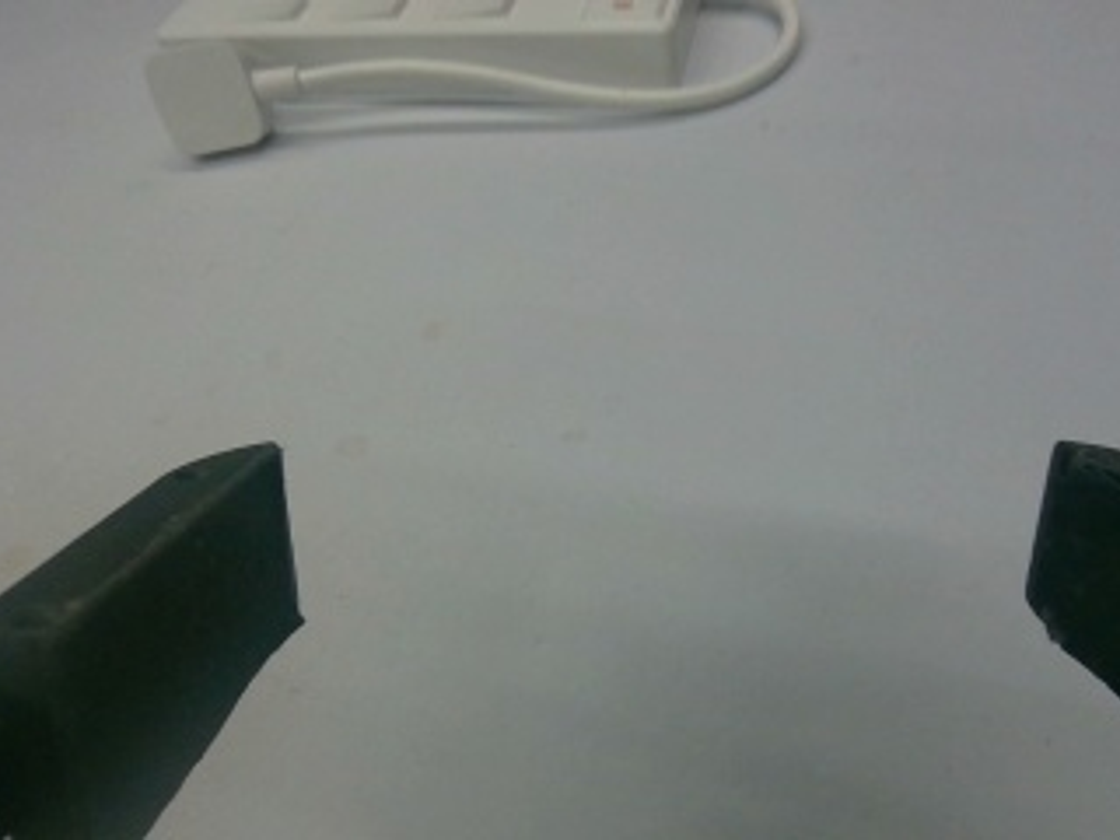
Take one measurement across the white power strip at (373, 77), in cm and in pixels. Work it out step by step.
Actual size ≈ 22.6 cm
Edges: (148, 77), (771, 77)
Size in the image = 771 - 148 = 623 px
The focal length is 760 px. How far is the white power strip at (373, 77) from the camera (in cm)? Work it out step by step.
Depth = focal length * actual size / size in the image = 760 * 22.6 / 623 = 27.6 cm
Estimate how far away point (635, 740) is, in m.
0.148
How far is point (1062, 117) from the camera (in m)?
0.252
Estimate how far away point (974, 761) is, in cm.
13.9
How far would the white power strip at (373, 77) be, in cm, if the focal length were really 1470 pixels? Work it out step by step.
Depth = focal length * actual size / size in the image = 1470 * 22.6 / 623 = 53.3 cm
